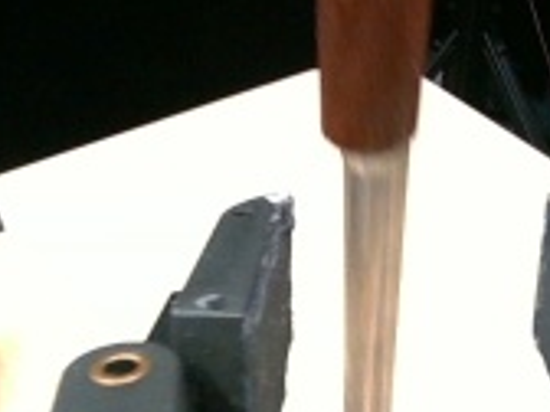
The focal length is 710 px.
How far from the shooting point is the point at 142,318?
0.468m

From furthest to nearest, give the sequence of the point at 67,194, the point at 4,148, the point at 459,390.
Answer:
1. the point at 4,148
2. the point at 67,194
3. the point at 459,390

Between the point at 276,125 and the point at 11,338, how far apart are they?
278 mm

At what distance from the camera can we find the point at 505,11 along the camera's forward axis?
5.114 feet

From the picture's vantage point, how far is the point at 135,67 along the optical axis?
119.3cm

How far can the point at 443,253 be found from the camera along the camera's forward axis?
492 millimetres

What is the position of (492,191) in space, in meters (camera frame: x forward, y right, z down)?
(0.538, 0.170, -0.011)

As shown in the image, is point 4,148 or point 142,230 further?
point 4,148

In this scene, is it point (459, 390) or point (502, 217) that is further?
point (502, 217)

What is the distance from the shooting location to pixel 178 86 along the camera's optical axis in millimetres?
1256

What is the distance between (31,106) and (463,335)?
881 mm

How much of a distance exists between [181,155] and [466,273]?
0.259 meters

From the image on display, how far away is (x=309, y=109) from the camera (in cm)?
64.3

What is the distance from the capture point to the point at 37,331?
1.533 feet

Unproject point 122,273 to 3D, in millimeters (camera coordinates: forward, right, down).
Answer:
(503, -103, 46)

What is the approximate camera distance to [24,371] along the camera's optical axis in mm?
444

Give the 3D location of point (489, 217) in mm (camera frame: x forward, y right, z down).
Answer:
(517, 161, 9)

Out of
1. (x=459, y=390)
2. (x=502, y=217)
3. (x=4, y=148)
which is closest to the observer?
(x=459, y=390)

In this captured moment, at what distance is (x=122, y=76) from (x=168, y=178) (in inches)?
25.92

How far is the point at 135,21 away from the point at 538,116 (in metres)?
0.942

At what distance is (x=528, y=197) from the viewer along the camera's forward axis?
1.739 ft

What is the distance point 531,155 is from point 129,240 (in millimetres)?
326
